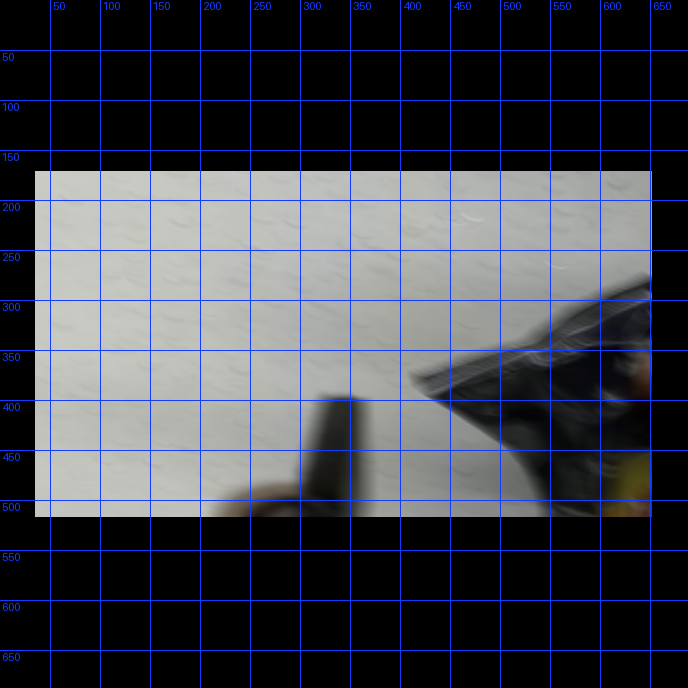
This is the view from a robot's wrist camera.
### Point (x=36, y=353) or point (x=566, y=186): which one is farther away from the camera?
Point (x=36, y=353).

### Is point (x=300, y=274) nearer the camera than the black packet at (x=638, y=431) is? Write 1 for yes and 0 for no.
0

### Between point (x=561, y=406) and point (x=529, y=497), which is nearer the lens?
Point (x=561, y=406).

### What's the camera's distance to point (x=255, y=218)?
Approximately 15.1in.

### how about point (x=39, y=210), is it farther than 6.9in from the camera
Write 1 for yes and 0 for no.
1

